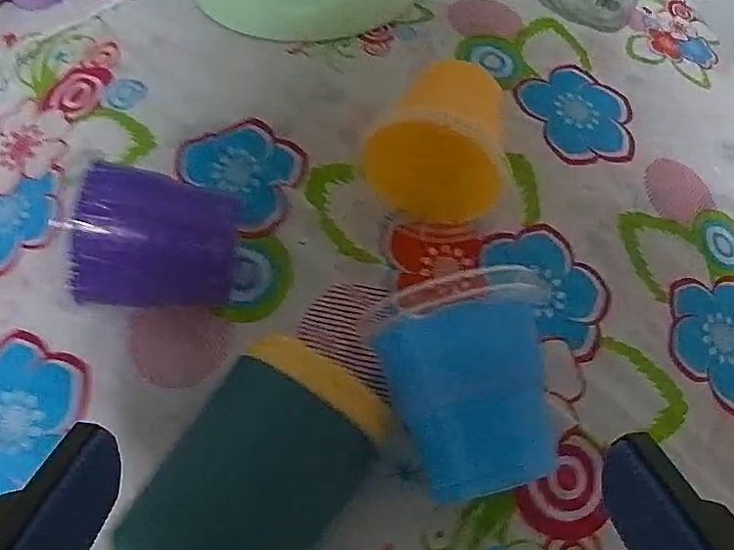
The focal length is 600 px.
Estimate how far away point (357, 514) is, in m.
0.242
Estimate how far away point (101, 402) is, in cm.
26.0
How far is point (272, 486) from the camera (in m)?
0.198
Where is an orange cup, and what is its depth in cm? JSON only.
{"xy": [435, 147], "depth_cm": 27.7}
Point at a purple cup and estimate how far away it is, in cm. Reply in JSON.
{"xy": [151, 240], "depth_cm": 24.4}
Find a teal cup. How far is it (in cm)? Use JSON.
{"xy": [244, 480], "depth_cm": 19.7}
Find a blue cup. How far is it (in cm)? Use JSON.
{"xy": [466, 387], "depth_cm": 22.4}
